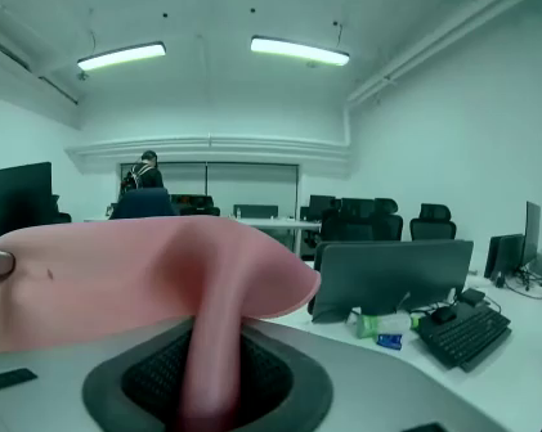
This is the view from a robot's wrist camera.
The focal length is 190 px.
Looking through the camera, the spot at (336, 59) is about 2.01 meters away.
The distance of the spot at (183, 127) from the spot at (336, 59) is about 2.56 meters.
The spot at (153, 160) is at a depth of 2.14 meters.
The spot at (380, 165) is at a depth of 3.02 meters.
The spot at (183, 127) has a depth from the camera of 2.99 meters.
A straight line from the spot at (380, 165) to the spot at (269, 93) would be 2.21 meters long.
The depth of the spot at (383, 158) is 2.96 meters.
